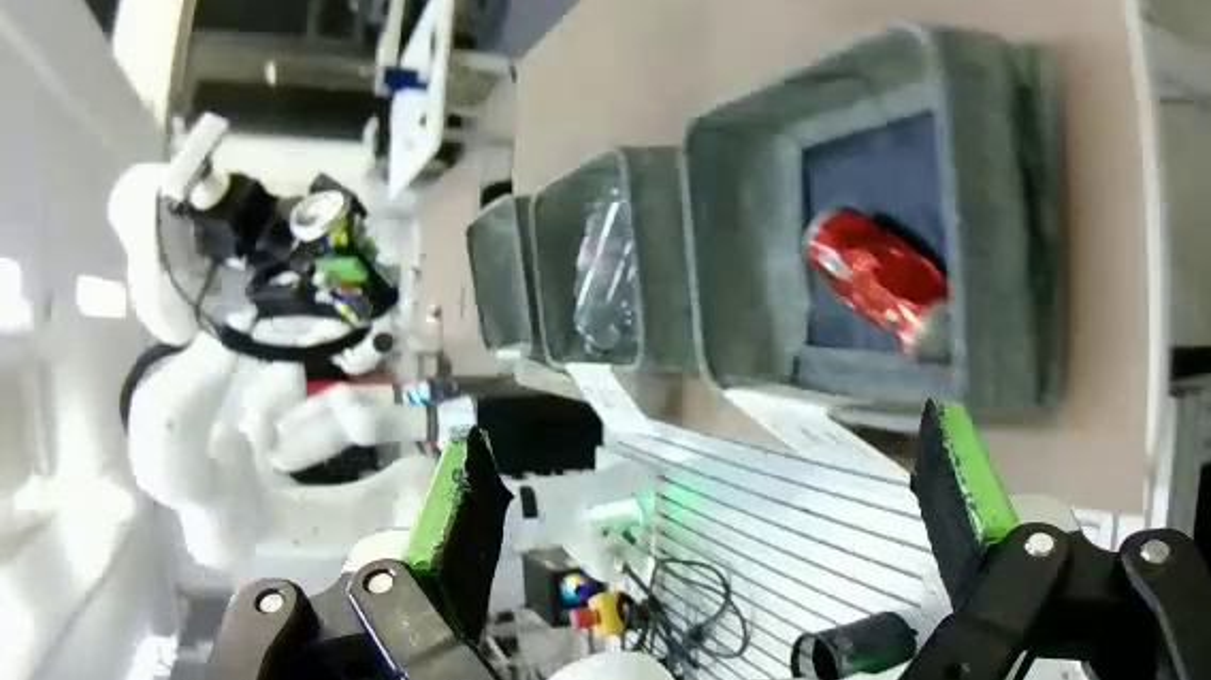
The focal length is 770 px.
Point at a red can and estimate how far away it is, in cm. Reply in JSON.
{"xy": [873, 269], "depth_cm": 50.2}
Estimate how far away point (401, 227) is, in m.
6.186
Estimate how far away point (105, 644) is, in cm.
280.2
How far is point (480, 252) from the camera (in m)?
1.231
